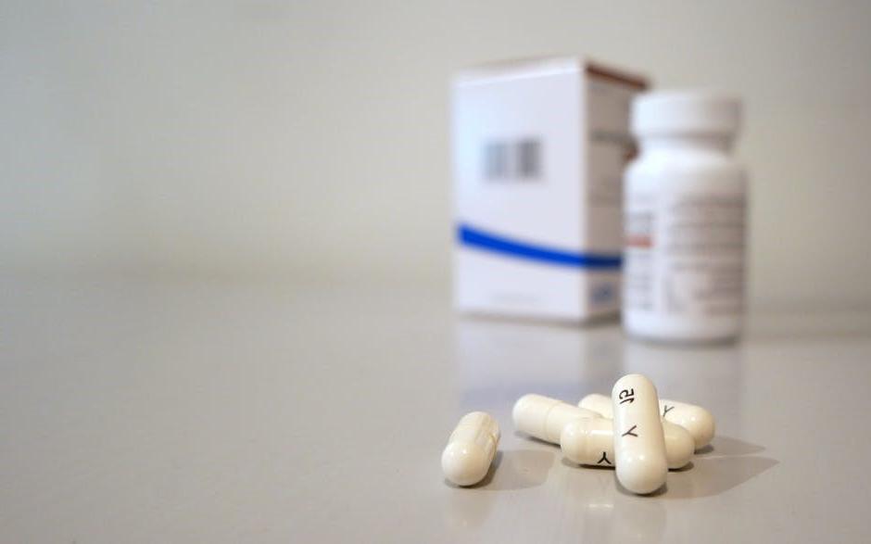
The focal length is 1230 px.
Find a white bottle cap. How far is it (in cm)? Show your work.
Position in the image: (685, 113)
Edges: (632, 114), (740, 112)
Apparent size = √((740 - 632)² + (114 - 112)²) = 108 px
Real size ≈ 3.1 cm
Distance from the camera = focal length × real size / apparent size = 1230 × 3.1 / 108 = 35.3 cm
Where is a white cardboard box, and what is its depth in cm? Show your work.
Position in the image: (540, 186)
Edges: (533, 316), (546, 58)
Apparent size = √((546 - 533)² + (316 - 58)²) = 258 px
Real size ≈ 8.5 cm
Distance from the camera = focal length × real size / apparent size = 1230 × 8.5 / 258 = 40.5 cm
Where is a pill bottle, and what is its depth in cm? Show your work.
Position in the image: (685, 219)
Edges: (683, 341), (687, 91)
Apparent size = √((687 - 683)² + (341 - 91)²) = 250 px
Real size ≈ 7.2 cm
Distance from the camera = focal length × real size / apparent size = 1230 × 7.2 / 250 = 35.4 cm
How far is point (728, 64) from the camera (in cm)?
45.9
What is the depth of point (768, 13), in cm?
45.0
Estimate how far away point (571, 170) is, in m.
0.394
